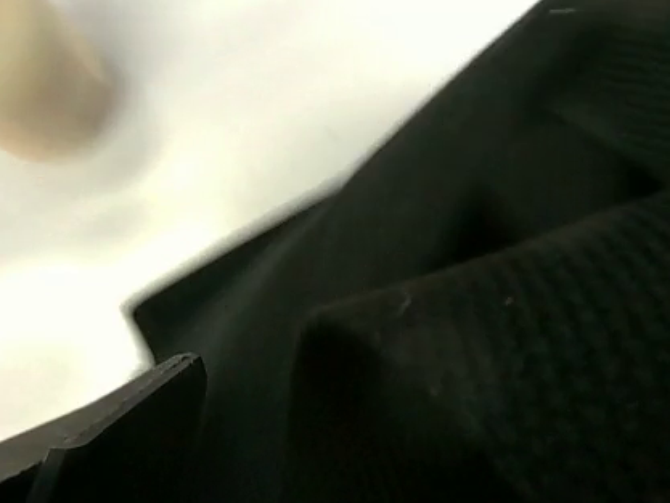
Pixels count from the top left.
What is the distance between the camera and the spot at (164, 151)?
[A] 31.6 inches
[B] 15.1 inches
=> B
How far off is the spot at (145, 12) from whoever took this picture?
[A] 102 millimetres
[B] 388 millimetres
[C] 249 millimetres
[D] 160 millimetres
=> B
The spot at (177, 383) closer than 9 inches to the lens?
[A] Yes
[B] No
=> A
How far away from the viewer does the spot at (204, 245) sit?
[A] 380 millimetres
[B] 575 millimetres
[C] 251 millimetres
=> A
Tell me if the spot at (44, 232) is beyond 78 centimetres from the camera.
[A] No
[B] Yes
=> A
